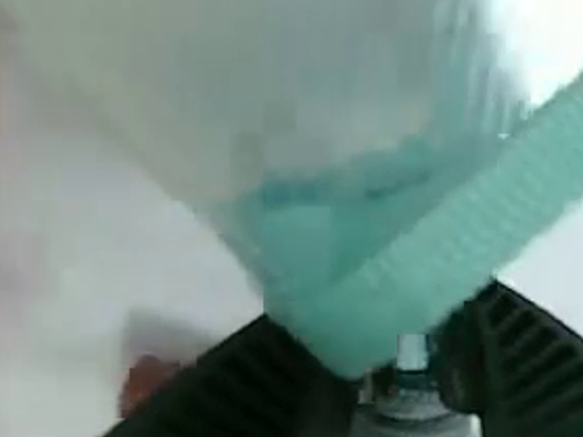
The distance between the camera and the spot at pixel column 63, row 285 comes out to 14.4cm.
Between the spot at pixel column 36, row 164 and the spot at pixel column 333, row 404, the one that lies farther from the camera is the spot at pixel column 36, row 164.
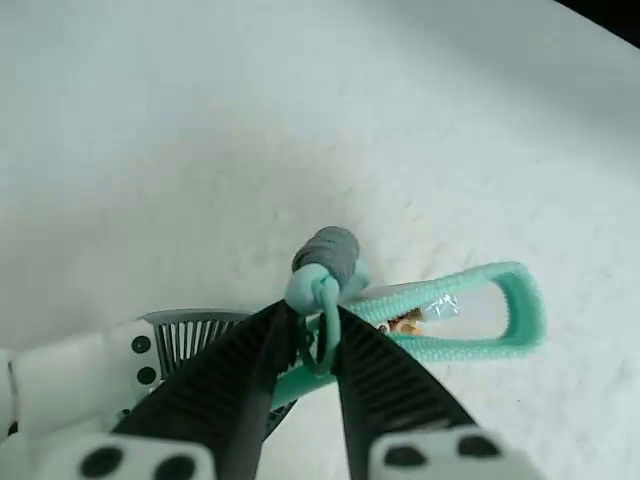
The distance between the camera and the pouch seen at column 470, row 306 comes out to 33.7cm.
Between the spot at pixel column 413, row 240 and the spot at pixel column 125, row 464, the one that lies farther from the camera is the spot at pixel column 413, row 240.
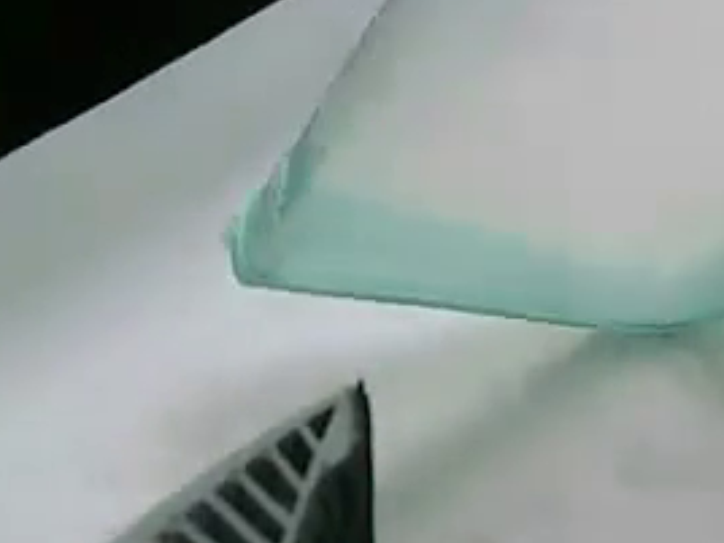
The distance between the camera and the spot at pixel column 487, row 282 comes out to 28.3cm.
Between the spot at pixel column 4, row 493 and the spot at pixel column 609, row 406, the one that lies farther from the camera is the spot at pixel column 4, row 493.
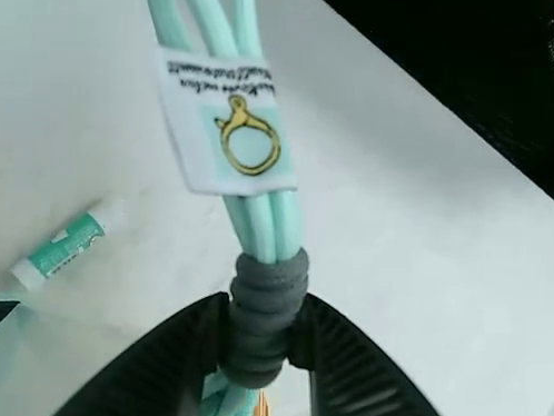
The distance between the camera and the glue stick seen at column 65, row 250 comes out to 33.4cm.
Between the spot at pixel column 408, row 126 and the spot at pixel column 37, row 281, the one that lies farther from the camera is the spot at pixel column 408, row 126.
